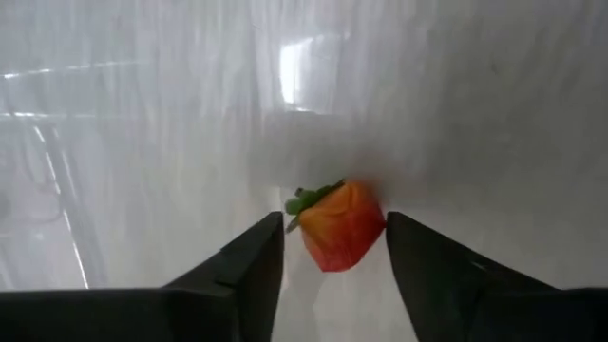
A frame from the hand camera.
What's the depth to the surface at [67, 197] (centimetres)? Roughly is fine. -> 18 cm.
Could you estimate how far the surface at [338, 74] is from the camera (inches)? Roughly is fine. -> 5 in.
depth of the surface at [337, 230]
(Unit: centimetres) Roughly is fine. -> 11 cm.
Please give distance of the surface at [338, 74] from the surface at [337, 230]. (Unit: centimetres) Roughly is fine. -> 6 cm.
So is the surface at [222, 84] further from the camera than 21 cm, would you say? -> No.
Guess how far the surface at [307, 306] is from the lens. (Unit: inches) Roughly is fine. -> 7 in.
